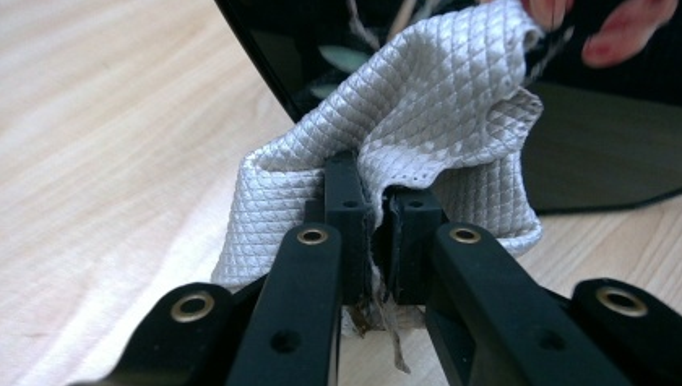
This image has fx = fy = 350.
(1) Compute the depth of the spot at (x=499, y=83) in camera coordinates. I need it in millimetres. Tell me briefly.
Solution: Maybe 72 mm.
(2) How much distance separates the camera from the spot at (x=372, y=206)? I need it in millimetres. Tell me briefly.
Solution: That's 86 mm.
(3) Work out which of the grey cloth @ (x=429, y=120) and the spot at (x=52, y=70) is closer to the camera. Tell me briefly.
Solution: The grey cloth @ (x=429, y=120) is in front.
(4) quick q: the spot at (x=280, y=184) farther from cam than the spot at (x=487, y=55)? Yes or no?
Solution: Yes.
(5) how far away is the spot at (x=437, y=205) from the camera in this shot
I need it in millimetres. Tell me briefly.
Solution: Its depth is about 78 mm.
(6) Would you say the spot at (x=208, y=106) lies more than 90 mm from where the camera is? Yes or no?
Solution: Yes.
